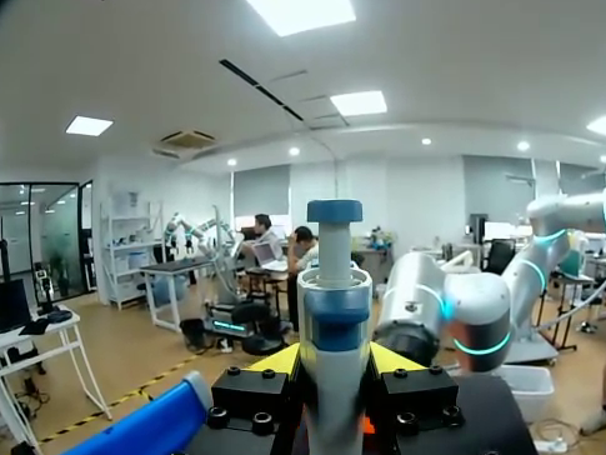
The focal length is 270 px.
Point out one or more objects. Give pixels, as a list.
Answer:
- pipette [332,309]

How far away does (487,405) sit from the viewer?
41.4cm

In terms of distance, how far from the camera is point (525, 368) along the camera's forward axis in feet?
3.457

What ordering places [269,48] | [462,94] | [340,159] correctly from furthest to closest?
[340,159], [462,94], [269,48]

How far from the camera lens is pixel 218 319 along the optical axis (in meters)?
2.666

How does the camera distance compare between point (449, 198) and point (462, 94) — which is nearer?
point (462, 94)

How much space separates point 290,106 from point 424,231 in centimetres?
349.0

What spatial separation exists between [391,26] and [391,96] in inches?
51.47

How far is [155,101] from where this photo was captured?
2.379 meters

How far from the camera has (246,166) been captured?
596.7 cm

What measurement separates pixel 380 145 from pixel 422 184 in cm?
124.4

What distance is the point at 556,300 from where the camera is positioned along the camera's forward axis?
250.7 centimetres

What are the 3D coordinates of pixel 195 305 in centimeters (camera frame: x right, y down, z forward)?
(-171.3, 118.9, 380.5)

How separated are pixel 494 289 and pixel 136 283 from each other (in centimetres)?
476.0

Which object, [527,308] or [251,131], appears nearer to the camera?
[527,308]

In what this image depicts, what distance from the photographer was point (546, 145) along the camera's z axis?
2.930m

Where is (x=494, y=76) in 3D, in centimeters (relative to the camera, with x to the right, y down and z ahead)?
(181.2, -155.4, 179.4)

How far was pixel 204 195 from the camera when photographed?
593.9 cm
